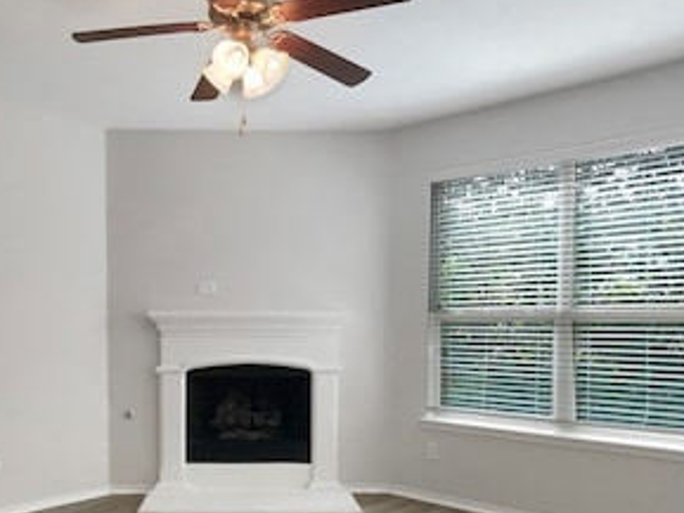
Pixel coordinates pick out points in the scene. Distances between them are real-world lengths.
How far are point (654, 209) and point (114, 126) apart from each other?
360 cm

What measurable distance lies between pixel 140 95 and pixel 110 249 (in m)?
1.19

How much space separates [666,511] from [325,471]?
2.10 m

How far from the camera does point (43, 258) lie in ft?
13.2

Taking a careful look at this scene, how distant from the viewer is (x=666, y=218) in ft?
12.7

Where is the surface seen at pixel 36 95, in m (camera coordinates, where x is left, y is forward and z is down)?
(2.00, 3.84, -1.01)

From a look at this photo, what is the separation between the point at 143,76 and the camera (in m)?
3.62

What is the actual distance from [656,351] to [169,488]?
330 centimetres

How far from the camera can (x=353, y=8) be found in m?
2.27

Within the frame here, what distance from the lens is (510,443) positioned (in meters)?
4.07

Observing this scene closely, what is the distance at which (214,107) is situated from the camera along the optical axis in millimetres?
4173

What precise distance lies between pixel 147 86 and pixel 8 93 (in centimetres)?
94

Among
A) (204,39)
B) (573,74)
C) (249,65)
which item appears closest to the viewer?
(249,65)

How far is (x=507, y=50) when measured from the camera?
11.9 ft

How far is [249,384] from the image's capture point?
4586mm

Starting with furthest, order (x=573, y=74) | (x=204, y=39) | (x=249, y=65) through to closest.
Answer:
(x=573, y=74) > (x=204, y=39) > (x=249, y=65)

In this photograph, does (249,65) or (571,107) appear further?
(571,107)

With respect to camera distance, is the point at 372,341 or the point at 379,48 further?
the point at 372,341

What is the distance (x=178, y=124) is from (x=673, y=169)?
3.15m

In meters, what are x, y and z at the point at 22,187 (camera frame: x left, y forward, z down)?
(2.22, 3.95, -0.45)

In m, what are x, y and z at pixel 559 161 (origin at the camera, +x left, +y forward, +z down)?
(-1.31, 4.23, -0.53)

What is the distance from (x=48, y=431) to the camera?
3854 millimetres
